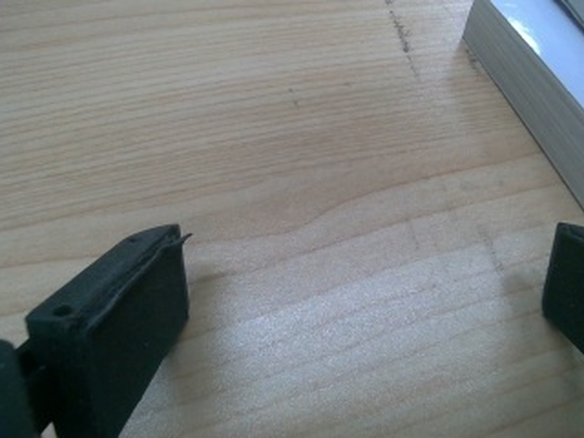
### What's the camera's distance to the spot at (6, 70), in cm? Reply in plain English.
The spot at (6, 70) is at a depth of 14.8 centimeters.

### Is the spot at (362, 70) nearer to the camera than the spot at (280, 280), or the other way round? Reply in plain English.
Out of the spot at (280, 280) and the spot at (362, 70), closest to the camera is the spot at (280, 280).

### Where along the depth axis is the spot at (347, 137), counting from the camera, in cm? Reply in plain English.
The scene depth at the spot at (347, 137) is 12.2 centimeters.

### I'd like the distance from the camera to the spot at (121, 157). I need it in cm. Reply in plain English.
The camera sees the spot at (121, 157) at a depth of 12.6 centimeters.

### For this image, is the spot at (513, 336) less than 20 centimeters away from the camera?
yes

